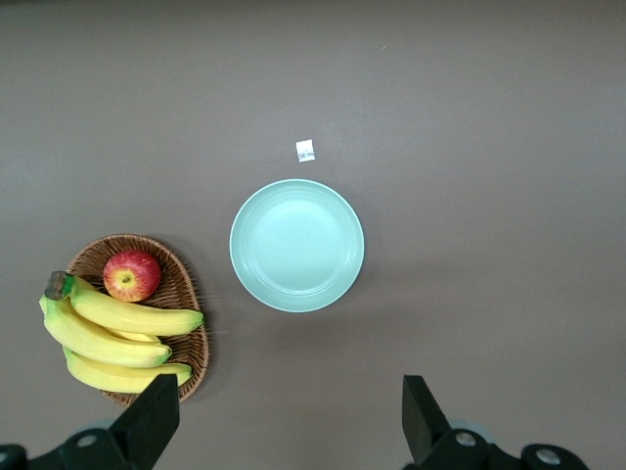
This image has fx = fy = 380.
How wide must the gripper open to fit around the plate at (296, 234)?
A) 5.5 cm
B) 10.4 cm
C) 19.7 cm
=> C
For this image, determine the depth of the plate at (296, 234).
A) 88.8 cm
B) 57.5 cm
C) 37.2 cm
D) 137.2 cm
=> B
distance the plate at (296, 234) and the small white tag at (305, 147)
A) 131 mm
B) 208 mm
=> A
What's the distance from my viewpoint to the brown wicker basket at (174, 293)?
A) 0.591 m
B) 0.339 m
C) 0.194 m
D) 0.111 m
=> A
